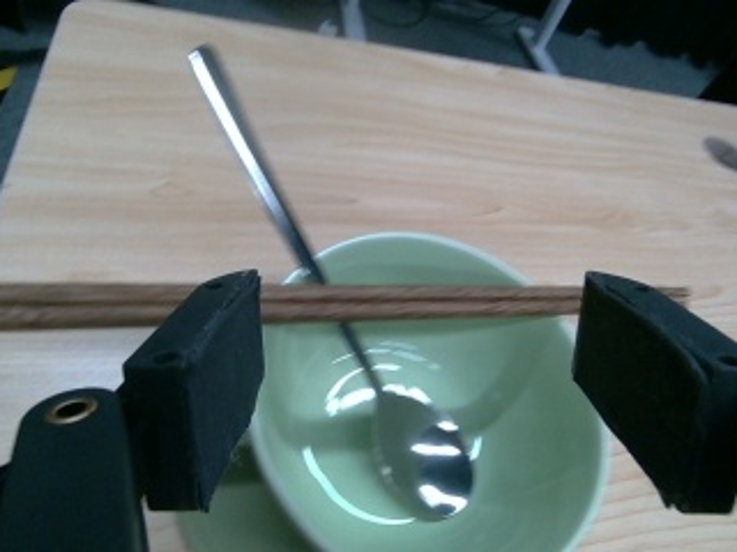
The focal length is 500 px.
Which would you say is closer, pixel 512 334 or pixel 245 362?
pixel 245 362

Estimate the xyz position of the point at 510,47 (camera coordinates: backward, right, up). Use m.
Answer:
(-1.879, 0.535, 0.866)

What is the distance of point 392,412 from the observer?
188 mm

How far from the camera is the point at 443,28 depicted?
5.984ft

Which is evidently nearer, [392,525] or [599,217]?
[392,525]

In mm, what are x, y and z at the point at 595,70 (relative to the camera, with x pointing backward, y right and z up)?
(-1998, 913, 830)

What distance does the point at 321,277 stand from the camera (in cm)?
17.4

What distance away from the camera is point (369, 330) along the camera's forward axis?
0.705 ft

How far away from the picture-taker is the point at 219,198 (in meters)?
0.271

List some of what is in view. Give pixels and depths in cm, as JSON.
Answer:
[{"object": "spoon", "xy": [424, 458], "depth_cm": 18.1}]

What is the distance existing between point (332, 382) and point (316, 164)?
15.0 cm

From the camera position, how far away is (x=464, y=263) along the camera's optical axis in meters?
0.199

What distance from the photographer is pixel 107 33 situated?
32.7cm

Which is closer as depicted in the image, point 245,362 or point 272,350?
point 245,362

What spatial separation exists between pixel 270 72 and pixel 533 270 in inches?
8.77

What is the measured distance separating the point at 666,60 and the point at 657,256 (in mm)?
2455

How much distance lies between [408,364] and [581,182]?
0.231 m

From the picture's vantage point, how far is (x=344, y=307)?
163 millimetres
